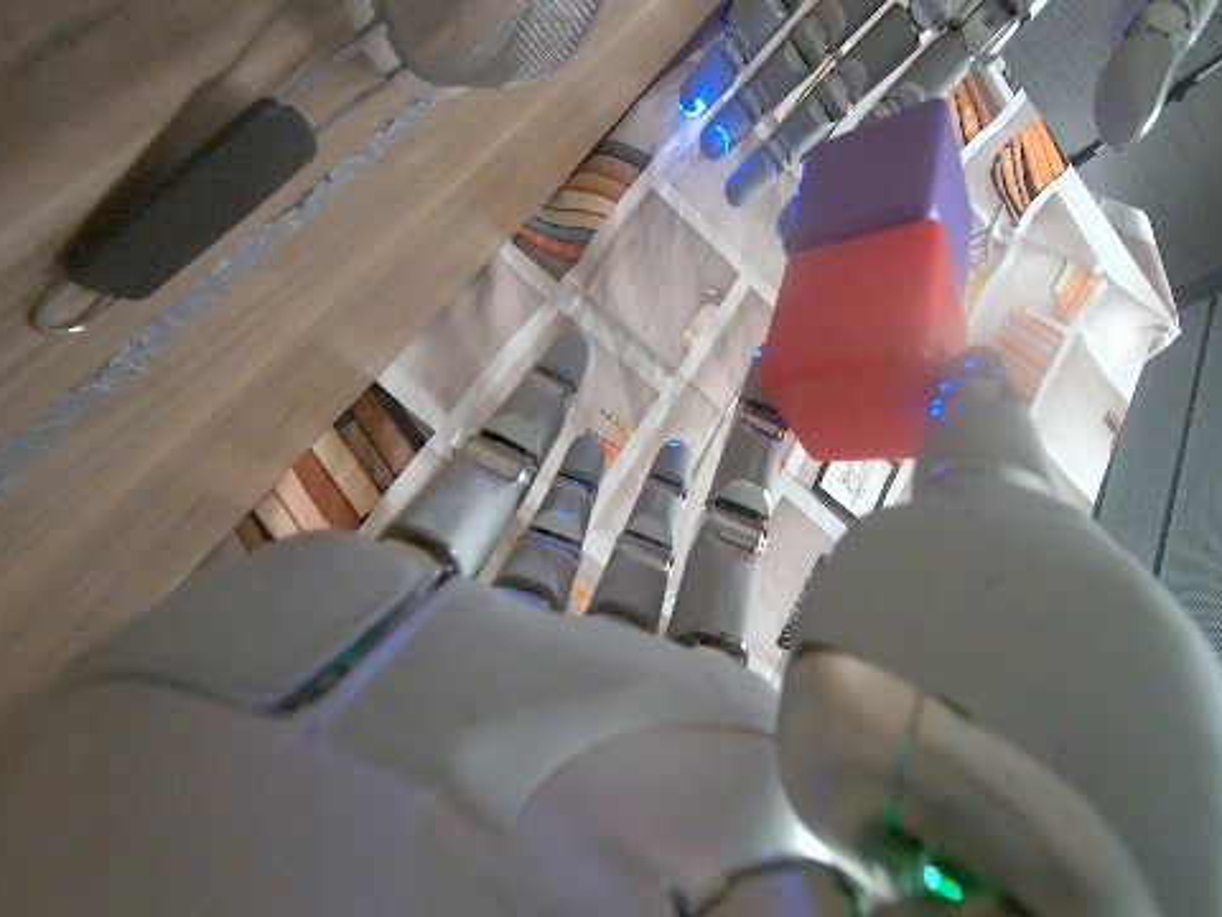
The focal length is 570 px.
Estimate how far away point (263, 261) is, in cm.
27.3
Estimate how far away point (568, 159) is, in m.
0.582
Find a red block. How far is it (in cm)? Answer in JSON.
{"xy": [864, 355], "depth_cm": 12.4}
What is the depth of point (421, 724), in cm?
5.6
